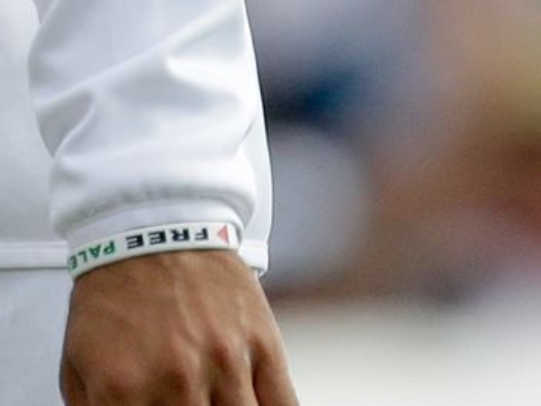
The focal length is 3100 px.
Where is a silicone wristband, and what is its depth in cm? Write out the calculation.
Pixel: (152, 244)
Edge pixels: (68, 258), (238, 229)
Size in pixels = sqrt((238 - 68)^2 + (258 - 229)^2) = 172 px
Real size: about 7.8 cm
Depth = focal length * real size / size in pixels = 3100 * 7.8 / 172 = 140.6 cm
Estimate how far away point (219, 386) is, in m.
1.366
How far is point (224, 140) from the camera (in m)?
1.431
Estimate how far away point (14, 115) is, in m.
1.573
